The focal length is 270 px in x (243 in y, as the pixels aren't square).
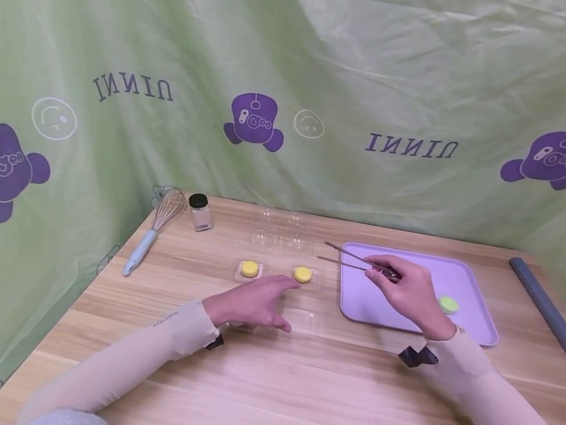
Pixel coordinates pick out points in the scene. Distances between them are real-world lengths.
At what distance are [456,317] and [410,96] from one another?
490 mm

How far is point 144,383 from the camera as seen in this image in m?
0.43

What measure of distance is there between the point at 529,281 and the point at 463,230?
0.18 m

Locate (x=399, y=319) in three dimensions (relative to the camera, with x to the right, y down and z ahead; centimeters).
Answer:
(23.1, 23.6, 55.4)

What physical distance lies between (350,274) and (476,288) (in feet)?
0.90

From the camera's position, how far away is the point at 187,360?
0.47 meters

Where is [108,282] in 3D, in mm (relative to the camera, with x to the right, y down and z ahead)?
(-369, 163, 565)

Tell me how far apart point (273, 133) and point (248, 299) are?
0.39 metres

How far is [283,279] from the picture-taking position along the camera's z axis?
0.48m

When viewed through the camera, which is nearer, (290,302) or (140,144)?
(290,302)

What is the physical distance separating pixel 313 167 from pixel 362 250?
25.1 centimetres

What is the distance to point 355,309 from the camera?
568mm

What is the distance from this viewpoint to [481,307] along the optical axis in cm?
58.3

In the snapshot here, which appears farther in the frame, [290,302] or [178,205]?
[178,205]

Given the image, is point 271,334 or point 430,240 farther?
point 430,240

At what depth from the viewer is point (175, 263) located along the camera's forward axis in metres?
0.61

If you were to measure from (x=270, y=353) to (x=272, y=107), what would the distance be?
529 millimetres

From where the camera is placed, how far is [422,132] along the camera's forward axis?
54.5cm

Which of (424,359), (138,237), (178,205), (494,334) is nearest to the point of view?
(424,359)

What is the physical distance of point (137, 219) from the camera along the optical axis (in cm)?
75.5

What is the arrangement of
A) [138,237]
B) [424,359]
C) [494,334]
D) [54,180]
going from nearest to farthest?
[424,359]
[54,180]
[494,334]
[138,237]

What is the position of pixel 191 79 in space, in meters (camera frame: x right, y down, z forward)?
(-0.188, -0.299, 0.552)

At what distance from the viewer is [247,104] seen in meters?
0.56
